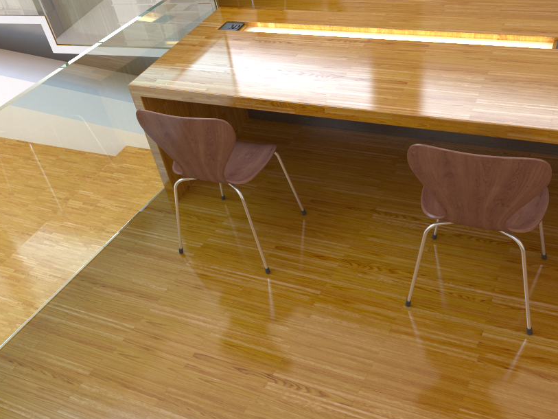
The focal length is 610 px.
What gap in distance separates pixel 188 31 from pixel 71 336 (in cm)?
144

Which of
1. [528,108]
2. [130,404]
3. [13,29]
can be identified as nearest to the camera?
[528,108]

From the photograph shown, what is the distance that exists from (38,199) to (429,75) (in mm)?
1508

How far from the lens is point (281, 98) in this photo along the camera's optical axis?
219cm

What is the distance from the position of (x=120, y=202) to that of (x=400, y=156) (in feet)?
4.22

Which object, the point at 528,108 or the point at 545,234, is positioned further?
the point at 545,234

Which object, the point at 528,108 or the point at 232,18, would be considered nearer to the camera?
the point at 528,108

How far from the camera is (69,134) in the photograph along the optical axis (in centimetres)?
237

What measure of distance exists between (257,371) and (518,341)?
0.87 meters

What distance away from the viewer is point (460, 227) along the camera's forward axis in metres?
2.40

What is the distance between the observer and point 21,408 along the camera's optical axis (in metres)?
2.09

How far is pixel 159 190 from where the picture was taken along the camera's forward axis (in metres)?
2.89

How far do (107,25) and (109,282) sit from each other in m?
1.53

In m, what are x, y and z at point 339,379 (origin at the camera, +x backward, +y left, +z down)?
(-1.96, -0.20, 0.55)

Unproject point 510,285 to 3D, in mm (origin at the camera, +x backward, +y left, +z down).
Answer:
(-2139, -826, 270)

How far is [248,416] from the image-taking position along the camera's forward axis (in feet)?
6.28

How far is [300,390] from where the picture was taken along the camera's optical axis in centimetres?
196

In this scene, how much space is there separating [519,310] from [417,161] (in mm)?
716

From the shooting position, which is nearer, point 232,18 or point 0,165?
point 0,165

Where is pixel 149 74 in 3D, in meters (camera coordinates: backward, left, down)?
(-2.51, 0.53, -0.55)

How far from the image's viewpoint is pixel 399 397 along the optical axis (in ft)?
6.16

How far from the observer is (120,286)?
2.46 meters

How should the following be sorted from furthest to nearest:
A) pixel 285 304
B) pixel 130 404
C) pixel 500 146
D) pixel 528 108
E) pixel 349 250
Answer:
pixel 500 146 > pixel 349 250 > pixel 285 304 > pixel 130 404 > pixel 528 108
